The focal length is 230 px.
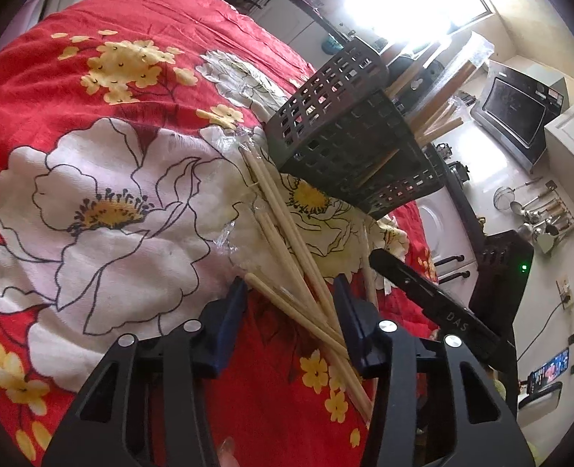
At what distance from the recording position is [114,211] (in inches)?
3.12

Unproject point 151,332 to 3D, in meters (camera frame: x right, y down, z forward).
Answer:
(-0.054, 0.040, 0.074)

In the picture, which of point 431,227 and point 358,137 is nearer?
point 358,137

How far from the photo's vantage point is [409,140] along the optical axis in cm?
15.7

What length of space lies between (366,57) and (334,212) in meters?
0.127

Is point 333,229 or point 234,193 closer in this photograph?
point 234,193

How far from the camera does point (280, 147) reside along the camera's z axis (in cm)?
17.4

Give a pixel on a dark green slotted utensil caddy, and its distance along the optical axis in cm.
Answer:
(348,140), 15.6 cm

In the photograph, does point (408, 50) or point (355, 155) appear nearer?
point (408, 50)

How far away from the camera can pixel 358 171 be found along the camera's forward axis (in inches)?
7.58

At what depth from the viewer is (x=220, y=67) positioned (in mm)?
173

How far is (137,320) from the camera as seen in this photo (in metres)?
0.072

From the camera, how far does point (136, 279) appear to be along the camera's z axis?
7.8 centimetres

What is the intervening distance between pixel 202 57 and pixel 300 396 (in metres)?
0.280

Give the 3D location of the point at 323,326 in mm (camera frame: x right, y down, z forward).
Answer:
(23, 58, 133)

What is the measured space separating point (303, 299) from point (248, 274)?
4.4cm

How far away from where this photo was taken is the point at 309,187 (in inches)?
6.92

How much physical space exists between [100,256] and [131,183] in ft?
0.120
